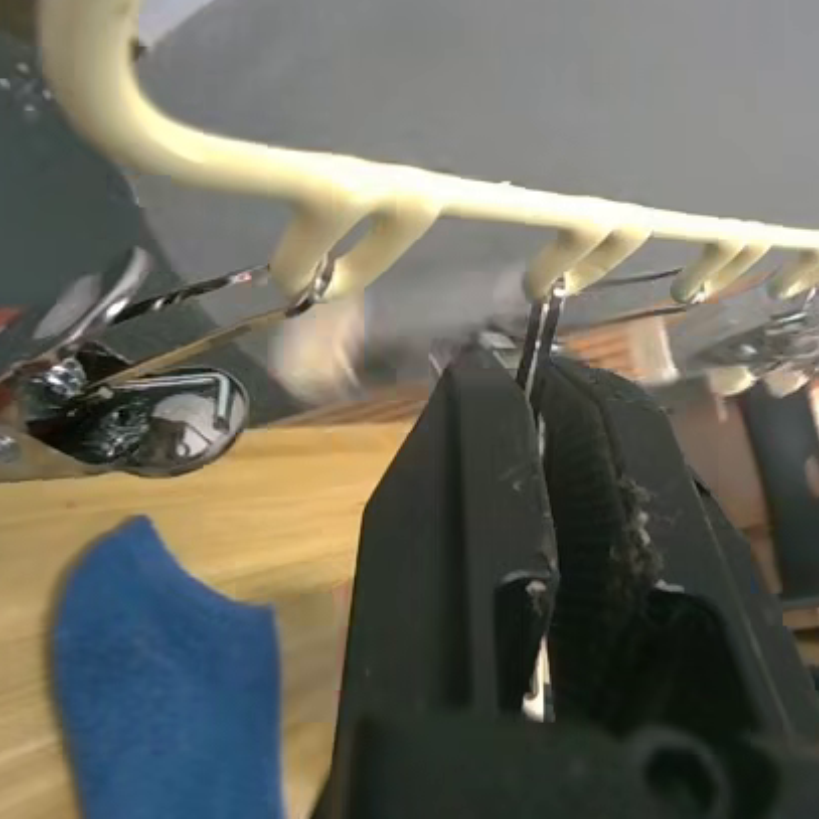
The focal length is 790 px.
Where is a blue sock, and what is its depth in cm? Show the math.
Position in the image: (168, 677)
Opposite edges: (52, 672), (278, 666)
Size in the image = sqrt((278 - 52)^2 + (672 - 666)^2) = 226 px
True size: about 9.2 cm
Depth = focal length * true size / size in the image = 790 * 9.2 / 226 = 32.2 cm
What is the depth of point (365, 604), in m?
0.063
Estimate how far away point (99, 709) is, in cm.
27.9
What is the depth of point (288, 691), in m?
0.338
